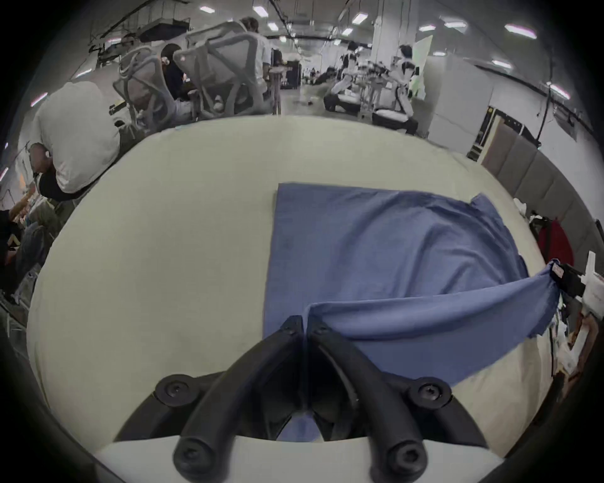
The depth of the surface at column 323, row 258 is 207 mm.
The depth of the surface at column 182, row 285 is 177 mm.
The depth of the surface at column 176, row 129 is 603 mm.
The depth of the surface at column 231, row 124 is 565 mm.
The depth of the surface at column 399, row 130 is 2091 mm.
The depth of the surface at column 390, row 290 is 184 mm.
